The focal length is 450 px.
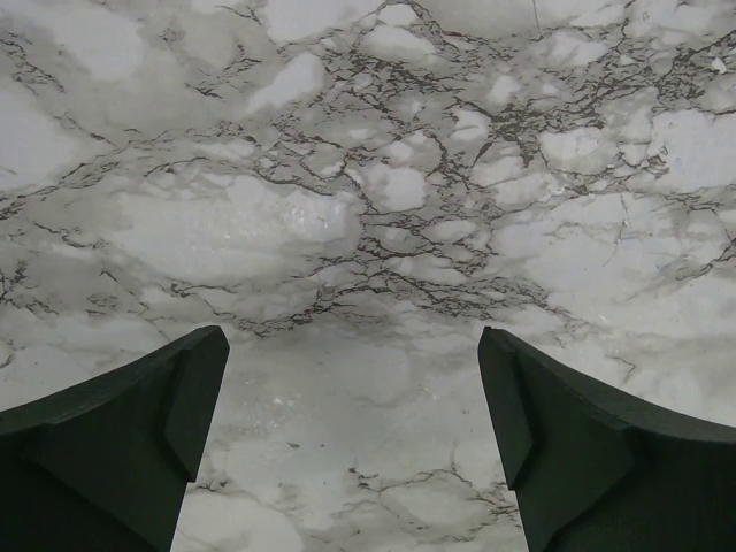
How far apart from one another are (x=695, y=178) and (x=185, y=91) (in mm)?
258

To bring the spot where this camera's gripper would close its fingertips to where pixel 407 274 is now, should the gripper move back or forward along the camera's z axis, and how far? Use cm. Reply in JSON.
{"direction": "forward", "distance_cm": 7.6}

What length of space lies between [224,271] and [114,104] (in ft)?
0.303

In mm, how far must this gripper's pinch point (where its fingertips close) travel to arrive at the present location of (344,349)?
79

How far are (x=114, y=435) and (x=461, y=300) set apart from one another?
6.78 inches

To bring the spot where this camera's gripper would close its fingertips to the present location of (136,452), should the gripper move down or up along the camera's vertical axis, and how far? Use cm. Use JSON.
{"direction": "down", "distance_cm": 1.7}

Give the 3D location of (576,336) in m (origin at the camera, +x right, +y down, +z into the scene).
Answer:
(0.107, 0.029, 0.235)

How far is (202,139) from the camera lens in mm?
211

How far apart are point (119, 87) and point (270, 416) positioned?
17.3cm

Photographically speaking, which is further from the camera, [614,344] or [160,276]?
[614,344]

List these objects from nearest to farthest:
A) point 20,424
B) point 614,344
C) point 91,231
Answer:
point 20,424
point 91,231
point 614,344

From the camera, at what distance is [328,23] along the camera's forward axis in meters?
0.210

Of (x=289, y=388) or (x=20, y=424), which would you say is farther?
(x=289, y=388)

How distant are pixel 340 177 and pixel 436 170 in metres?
0.047

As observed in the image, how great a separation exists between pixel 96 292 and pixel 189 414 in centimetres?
13.0

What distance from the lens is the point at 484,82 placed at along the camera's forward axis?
0.218 meters

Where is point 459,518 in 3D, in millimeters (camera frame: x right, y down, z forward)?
(47, 127, 240)

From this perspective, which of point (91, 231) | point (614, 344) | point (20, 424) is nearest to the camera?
point (20, 424)

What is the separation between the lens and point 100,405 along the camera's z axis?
81mm

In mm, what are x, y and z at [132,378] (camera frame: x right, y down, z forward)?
(-51, 21, 95)

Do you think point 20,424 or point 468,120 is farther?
point 468,120

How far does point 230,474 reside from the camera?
229 mm

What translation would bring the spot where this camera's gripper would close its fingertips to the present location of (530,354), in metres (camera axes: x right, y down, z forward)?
(0.047, 0.000, -0.035)

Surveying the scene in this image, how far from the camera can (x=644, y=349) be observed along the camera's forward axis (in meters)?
0.238

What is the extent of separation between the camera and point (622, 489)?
0.067 metres

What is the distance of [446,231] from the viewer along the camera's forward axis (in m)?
0.224

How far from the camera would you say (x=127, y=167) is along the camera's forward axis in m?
0.210
